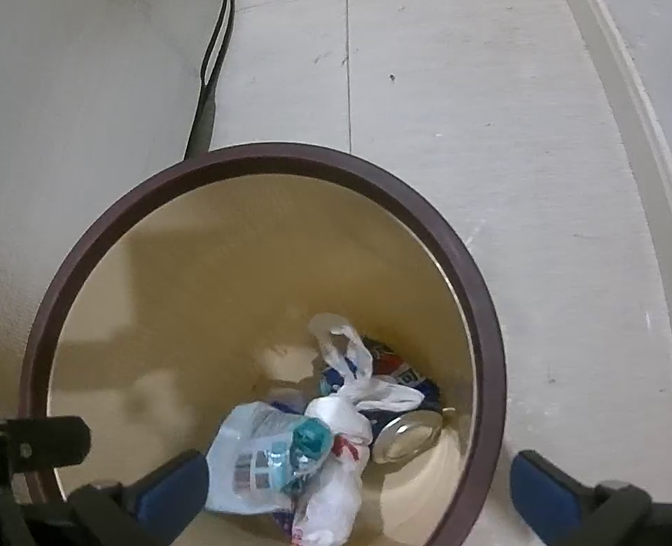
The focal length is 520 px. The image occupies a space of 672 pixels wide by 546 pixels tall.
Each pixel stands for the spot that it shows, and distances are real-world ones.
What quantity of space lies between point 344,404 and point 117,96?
0.373m

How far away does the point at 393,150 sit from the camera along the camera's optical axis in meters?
0.573

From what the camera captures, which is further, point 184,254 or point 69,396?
point 184,254

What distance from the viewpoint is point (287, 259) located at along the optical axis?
0.348 metres

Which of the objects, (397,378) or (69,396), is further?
(397,378)

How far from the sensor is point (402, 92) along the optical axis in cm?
60.4

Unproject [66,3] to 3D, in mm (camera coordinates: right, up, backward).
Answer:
(-251, 256, -393)

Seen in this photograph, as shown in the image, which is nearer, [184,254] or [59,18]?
[184,254]

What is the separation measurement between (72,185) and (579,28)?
630mm

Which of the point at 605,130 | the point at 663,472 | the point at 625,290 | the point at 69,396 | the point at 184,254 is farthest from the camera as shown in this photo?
the point at 605,130

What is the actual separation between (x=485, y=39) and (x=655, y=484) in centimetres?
55.7

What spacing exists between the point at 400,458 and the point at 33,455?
32.3 cm

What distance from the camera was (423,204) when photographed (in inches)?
9.42

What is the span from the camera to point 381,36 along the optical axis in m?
0.651

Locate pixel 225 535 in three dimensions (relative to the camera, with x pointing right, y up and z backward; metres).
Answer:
(-0.085, -0.194, -0.350)

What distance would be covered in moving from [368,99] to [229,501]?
472 millimetres

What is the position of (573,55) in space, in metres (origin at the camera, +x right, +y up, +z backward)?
(0.296, 0.286, -0.578)

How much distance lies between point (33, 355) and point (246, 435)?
6.79 inches

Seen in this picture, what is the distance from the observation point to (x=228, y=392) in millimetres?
419

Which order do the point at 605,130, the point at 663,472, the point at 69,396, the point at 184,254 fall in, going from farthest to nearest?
the point at 605,130
the point at 663,472
the point at 184,254
the point at 69,396

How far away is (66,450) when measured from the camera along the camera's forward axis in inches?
6.71

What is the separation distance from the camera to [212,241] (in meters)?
0.318

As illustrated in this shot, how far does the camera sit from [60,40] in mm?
390
